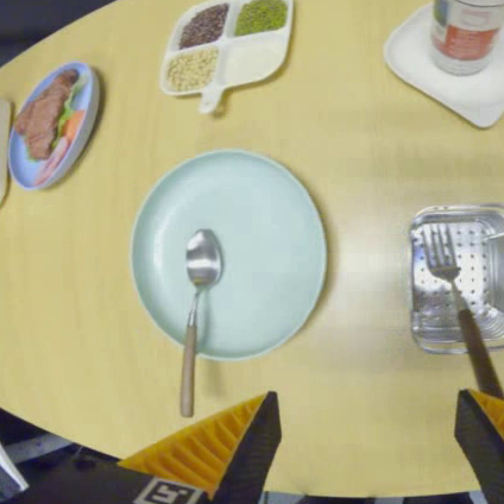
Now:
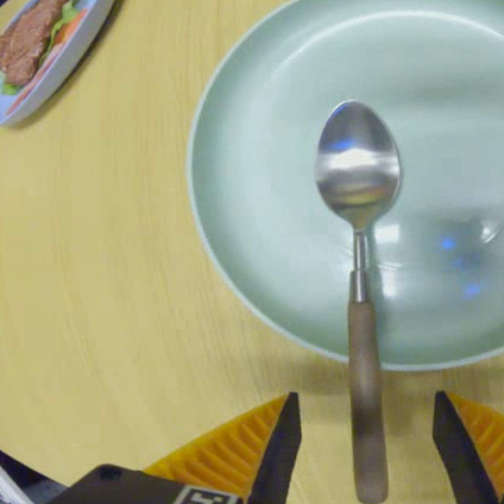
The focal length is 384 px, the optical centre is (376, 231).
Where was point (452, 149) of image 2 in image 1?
[246, 258]
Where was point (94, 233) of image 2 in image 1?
[90, 271]
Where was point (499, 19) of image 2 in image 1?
[281, 182]
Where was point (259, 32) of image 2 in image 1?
[162, 187]
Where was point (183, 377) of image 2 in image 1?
[128, 352]
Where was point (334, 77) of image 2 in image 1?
[199, 213]
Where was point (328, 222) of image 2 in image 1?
[190, 287]
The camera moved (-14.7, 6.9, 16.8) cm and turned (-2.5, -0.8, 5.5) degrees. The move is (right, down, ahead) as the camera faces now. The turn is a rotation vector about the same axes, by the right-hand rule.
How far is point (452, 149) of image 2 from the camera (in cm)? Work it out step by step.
Same point in image 1: (246, 258)
Lens distortion: too large to triangulate
Estimated depth ~ 17.2 cm
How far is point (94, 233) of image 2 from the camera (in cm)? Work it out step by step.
Same point in image 1: (90, 271)
Lens distortion: too large to triangulate
Estimated depth ~ 19.8 cm
